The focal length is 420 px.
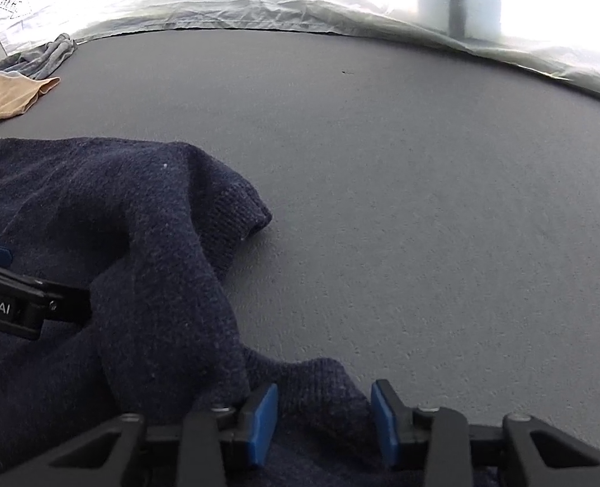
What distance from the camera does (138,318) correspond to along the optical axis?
0.131m

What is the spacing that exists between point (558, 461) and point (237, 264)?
0.592 ft

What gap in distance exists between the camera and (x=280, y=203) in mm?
246

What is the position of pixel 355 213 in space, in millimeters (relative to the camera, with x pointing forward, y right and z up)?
(231, 31, 17)

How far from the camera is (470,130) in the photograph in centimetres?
26.8

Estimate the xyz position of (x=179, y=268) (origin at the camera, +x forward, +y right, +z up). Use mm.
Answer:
(135, -40, -8)

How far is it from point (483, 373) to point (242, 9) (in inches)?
19.04

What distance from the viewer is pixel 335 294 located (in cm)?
19.9

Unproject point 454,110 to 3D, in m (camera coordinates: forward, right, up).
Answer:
(0.286, 0.113, 0.101)

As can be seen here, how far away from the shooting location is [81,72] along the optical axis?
0.495 metres

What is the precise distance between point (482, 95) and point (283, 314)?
238 mm

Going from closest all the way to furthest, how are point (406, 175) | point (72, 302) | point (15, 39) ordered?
point (72, 302) → point (406, 175) → point (15, 39)

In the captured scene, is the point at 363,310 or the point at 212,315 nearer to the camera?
the point at 212,315

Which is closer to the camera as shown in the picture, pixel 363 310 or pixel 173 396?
pixel 173 396

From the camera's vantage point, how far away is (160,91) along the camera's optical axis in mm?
381

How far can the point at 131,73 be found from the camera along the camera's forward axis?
0.435m

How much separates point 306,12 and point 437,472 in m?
0.465

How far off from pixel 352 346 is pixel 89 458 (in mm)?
128

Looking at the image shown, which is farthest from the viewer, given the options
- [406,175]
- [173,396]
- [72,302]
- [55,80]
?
[55,80]

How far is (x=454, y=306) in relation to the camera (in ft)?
0.603

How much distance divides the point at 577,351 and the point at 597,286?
43 millimetres

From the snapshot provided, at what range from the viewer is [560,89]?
29.7 centimetres

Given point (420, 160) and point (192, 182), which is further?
point (420, 160)
